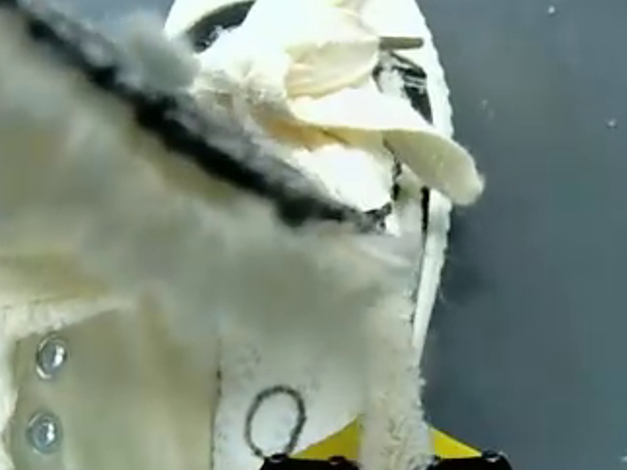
Quick one: depth of the point at (x=594, y=80), in m? Number only.
Answer: 0.13
At what distance from the camera does the point at (x=521, y=276) appear, in m? Number only.
Answer: 0.14
How far would I have to move to get from the point at (x=596, y=43) to the point at (x=521, y=276) in a straight line, in m? Number only.
Answer: 0.11
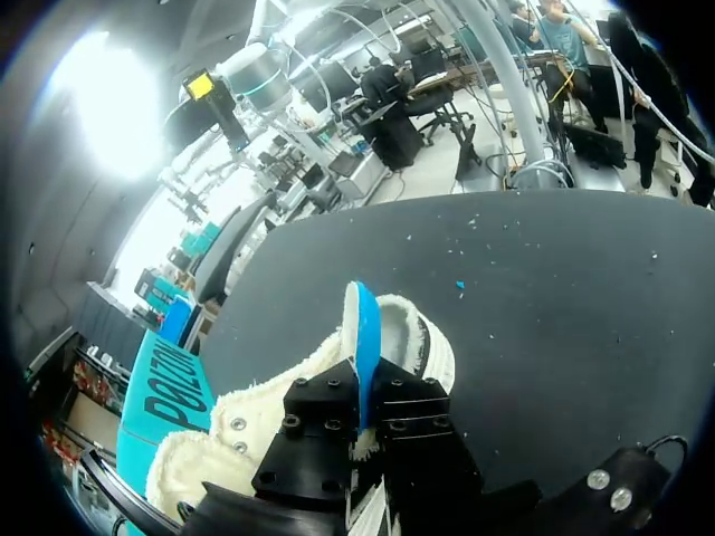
Quick one: depth of the blue insole at (x=363, y=336), in m? Number only.
Answer: 0.11
At what distance from the camera does the shoe at (x=430, y=341) appear, in m? Number only.
Answer: 0.12
How far would I have to move to get from the point at (x=396, y=394) to the shoe at (x=430, y=341) in a straight line, in m? Number only.
Answer: 0.05
